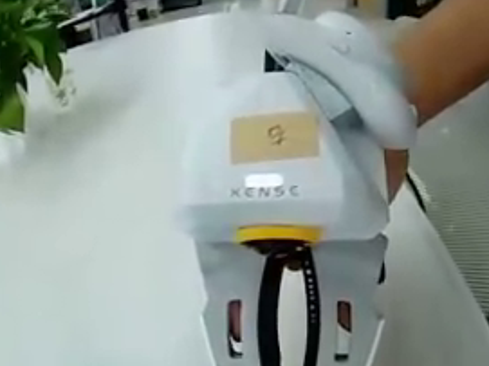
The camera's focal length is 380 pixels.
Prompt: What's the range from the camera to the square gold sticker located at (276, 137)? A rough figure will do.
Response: 10 cm

